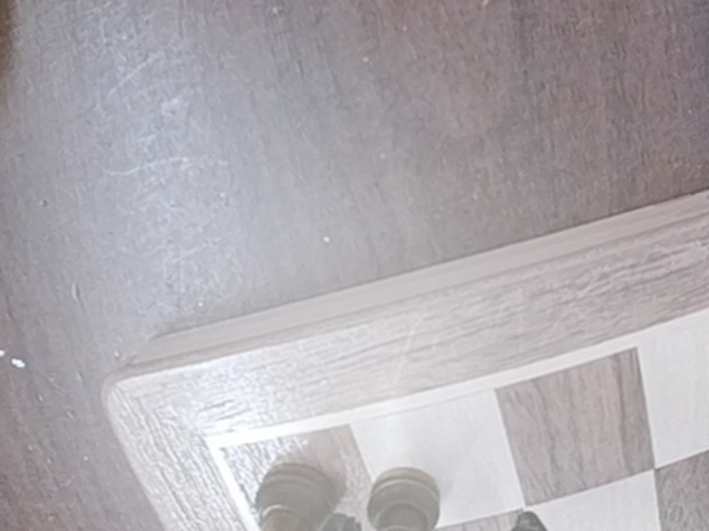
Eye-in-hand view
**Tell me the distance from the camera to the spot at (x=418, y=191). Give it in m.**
0.127 m

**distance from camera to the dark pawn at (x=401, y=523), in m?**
0.103 m

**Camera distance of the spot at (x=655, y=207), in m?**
0.118 m

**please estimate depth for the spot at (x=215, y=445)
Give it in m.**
0.120 m

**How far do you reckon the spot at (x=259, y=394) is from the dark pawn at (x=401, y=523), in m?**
0.038 m

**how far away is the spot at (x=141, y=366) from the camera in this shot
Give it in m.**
0.122 m

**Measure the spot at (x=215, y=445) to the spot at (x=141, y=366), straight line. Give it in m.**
0.024 m

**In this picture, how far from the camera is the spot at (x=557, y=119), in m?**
0.119 m

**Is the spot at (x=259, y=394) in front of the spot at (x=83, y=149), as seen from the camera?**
Yes

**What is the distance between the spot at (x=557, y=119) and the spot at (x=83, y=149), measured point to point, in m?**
0.117 m

